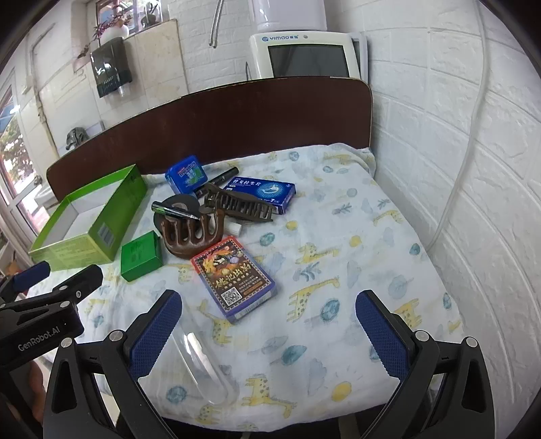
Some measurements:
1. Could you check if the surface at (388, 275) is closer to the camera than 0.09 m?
no
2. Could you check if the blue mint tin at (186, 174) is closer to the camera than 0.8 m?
yes
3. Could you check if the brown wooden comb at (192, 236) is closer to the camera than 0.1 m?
no
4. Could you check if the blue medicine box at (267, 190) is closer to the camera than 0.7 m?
yes
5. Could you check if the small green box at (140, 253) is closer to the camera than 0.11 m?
no
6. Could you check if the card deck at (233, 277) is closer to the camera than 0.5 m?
yes
